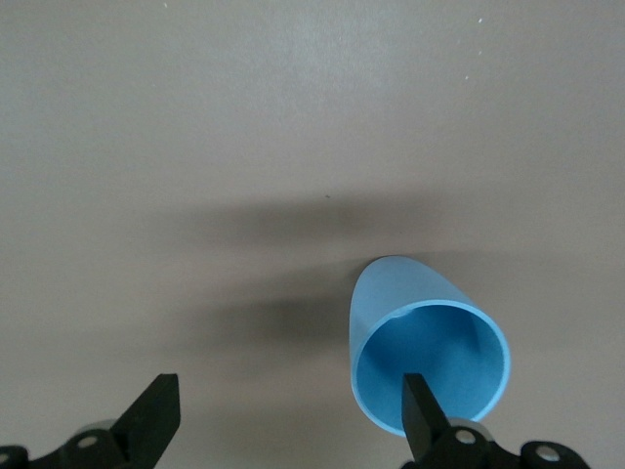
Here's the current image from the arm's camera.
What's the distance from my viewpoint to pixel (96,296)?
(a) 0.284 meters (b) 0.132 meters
a
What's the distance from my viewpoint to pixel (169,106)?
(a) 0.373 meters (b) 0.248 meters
b
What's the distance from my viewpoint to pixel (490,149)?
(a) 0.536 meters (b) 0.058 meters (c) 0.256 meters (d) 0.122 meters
c
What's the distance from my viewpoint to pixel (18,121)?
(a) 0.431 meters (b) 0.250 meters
b
